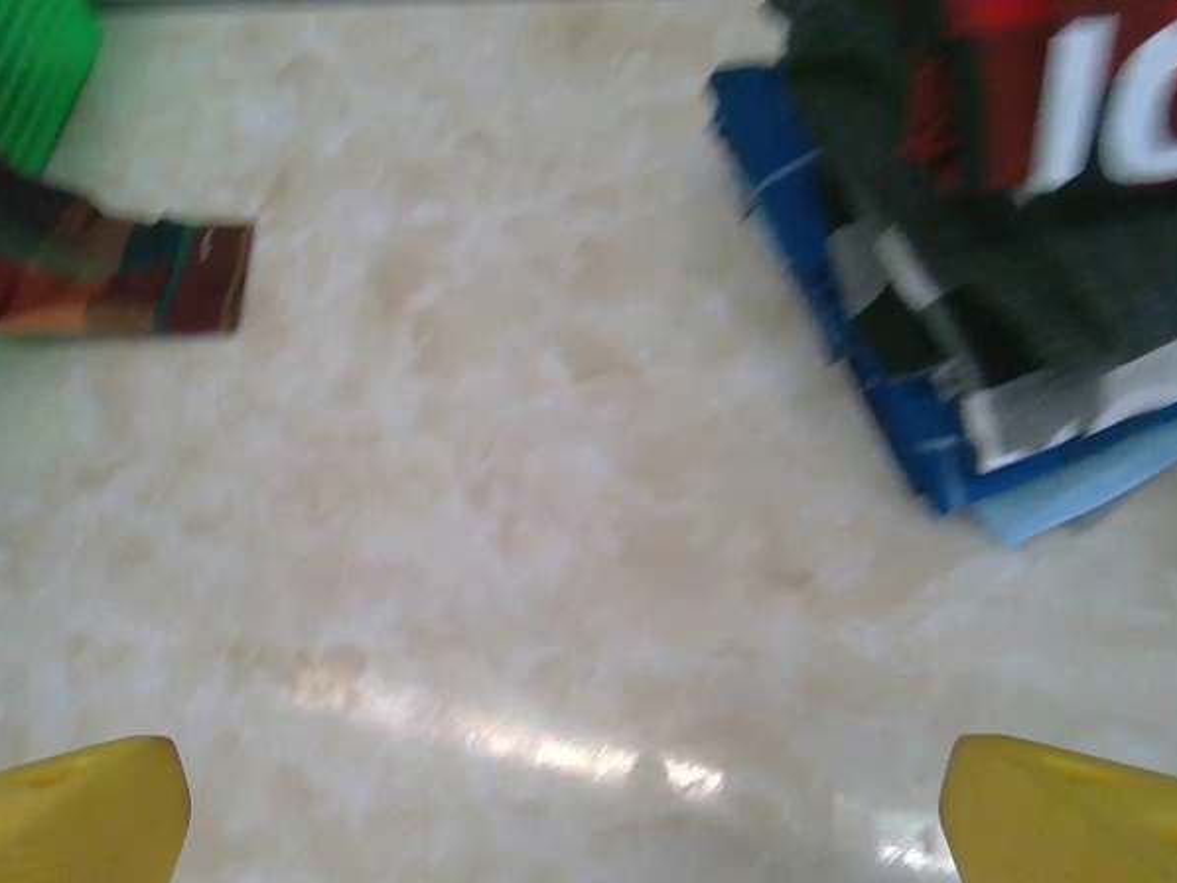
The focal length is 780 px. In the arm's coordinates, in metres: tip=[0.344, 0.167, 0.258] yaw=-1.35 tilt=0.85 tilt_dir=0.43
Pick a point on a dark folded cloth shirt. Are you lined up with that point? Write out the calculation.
Dark folded cloth shirt: pixel (1004, 237)
Spot straight below the gripper: (701, 783)
Error right in the image ≈ 0.108 m
Error up in the image ≈ 0.149 m
Image right, in the arm's axes = (cos(yaw), sin(yaw)) = (cos(-1.35), sin(-1.35)) = (0.219, -0.976)
Image up, in the arm's axes = (-sin(yaw), cos(yaw)) = (0.976, 0.219)
Move = error right × image right + error up × image up = 0.108 × (0.219, -0.976) + 0.149 × (0.976, 0.219) = (0.169, -0.073) m
Goal = tip + move = (0.344, 0.167) + (0.169, -0.073) = (0.513, 0.094) m
Length of the move = √(0.169² + (-0.073)²) = 0.184 m
Lined up (within 0.02 m)? 0.184 ≥ 0.02, so no
